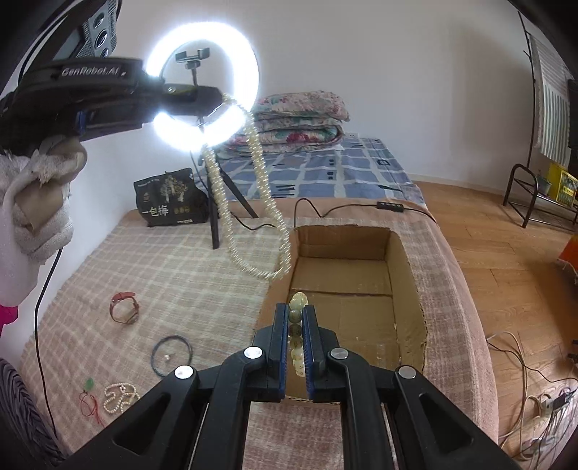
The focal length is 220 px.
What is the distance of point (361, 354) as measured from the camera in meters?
0.23

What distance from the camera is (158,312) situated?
0.33 m

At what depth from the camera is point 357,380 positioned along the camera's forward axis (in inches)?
2.41

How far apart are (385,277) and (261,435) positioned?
28.4 cm

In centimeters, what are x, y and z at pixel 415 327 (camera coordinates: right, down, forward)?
(13.9, 8.5, 20.9)

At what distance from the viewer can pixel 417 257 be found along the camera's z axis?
14.08 inches

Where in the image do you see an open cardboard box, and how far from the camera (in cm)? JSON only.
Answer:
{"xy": [405, 260], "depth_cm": 27.7}

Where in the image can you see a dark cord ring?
(172, 354)

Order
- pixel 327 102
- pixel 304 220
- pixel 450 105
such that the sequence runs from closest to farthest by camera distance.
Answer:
1. pixel 304 220
2. pixel 327 102
3. pixel 450 105

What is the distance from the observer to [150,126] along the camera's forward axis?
0.70 metres

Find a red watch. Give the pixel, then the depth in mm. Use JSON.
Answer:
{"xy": [125, 307], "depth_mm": 337}

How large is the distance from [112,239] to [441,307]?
87.2 centimetres

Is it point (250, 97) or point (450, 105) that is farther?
point (450, 105)

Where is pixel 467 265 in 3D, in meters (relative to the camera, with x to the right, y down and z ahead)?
(0.776, 0.063, 0.749)

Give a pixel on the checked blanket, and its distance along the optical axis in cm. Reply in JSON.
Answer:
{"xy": [163, 275], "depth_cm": 40.3}

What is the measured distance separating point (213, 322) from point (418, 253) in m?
0.37

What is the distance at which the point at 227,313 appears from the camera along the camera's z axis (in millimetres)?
317

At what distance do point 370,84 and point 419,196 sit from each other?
1.11 m

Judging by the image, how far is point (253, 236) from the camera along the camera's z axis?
47.2cm

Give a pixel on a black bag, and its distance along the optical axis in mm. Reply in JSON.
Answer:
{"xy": [170, 199], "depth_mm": 529}

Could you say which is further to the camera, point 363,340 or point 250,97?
point 250,97

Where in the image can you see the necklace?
[260, 180]

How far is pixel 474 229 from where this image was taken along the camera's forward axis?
3.058ft
